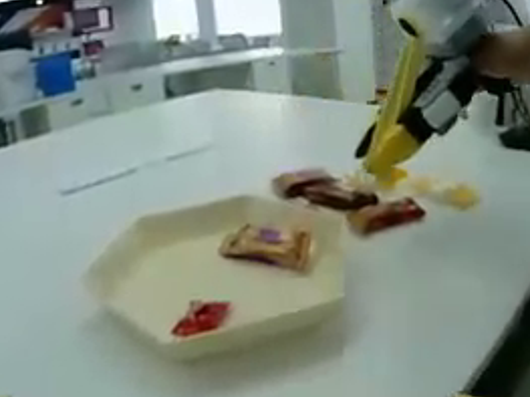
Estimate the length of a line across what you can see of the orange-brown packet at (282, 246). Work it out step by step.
True size ≈ 7.9 cm
Opposite edges: (228, 236), (313, 253)
Apparent size = √((313 − 228)² + (253 − 236)²) = 87 px
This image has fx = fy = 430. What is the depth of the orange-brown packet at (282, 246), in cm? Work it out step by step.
Depth = focal length × true size / apparent size = 430 × 7.9 / 87 = 39.0 cm
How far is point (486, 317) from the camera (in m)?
0.266
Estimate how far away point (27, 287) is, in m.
0.379
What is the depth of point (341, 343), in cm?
27.0
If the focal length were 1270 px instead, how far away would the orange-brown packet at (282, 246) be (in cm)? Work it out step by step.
Depth = focal length × true size / apparent size = 1270 × 7.9 / 87 = 115.3 cm
